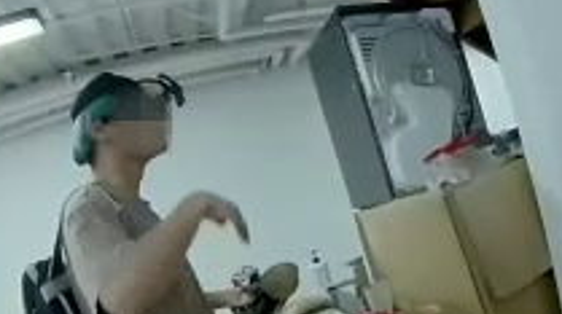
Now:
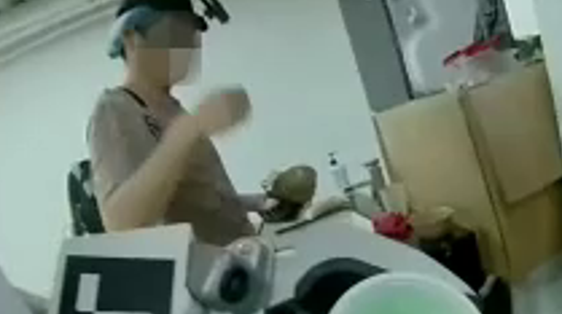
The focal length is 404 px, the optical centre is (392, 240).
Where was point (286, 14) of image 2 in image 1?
[270, 115]
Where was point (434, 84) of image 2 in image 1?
[415, 182]
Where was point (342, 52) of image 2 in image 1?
[324, 150]
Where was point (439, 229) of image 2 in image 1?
out of view
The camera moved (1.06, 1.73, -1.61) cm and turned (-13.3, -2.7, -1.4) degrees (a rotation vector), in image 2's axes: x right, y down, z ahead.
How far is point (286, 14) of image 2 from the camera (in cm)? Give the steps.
In image 1: (270, 115)
Lens distortion: too large to triangulate
Estimated depth ~ 276.4 cm
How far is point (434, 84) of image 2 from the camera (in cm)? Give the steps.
In image 1: (415, 182)
Lens distortion: too large to triangulate
Estimated depth ~ 144.5 cm
